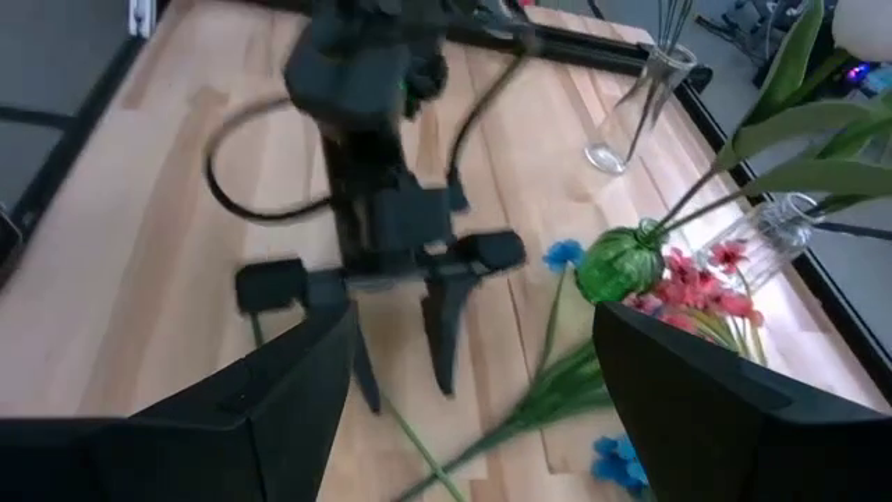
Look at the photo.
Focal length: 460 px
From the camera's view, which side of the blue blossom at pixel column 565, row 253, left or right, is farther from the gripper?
right
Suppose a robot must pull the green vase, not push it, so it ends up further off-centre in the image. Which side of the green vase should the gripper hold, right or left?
right
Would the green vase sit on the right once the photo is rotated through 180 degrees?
no
